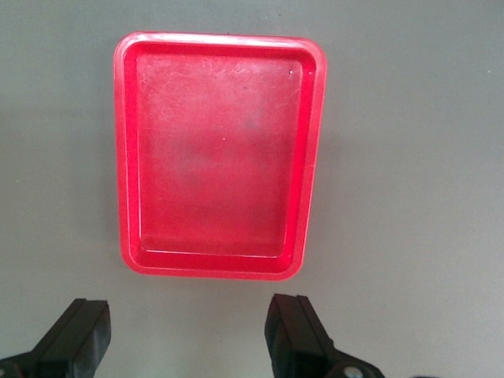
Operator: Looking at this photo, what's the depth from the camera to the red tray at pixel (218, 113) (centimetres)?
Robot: roughly 48.9 centimetres
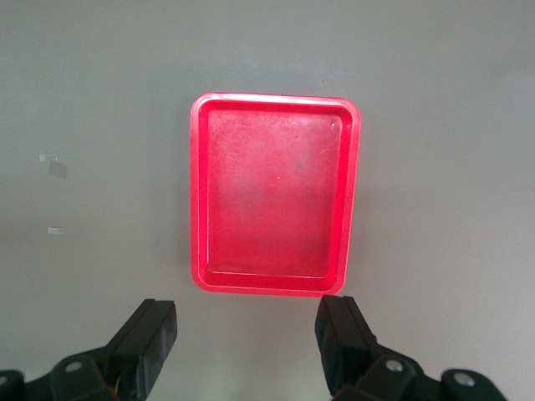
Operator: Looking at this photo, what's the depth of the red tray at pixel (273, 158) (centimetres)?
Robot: roughly 53.9 centimetres
